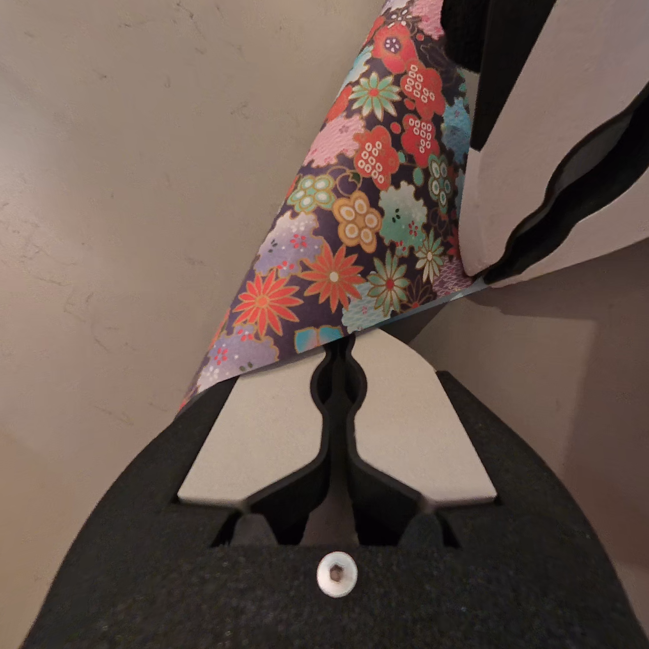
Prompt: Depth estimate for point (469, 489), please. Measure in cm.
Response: 6.1

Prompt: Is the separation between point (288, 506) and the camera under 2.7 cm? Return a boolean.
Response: false

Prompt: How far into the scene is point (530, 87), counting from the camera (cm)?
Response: 7.8

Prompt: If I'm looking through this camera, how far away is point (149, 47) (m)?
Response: 0.189

